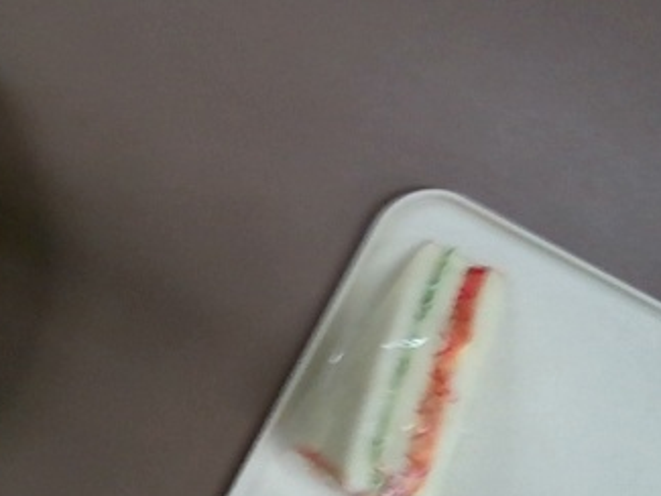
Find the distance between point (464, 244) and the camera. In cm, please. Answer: 42.8cm
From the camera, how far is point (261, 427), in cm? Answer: 44.4cm
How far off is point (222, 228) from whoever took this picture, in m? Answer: 0.430m
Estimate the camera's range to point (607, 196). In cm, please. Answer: 42.7cm
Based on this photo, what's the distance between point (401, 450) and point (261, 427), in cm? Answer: 11.9cm
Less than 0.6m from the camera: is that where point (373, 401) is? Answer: yes
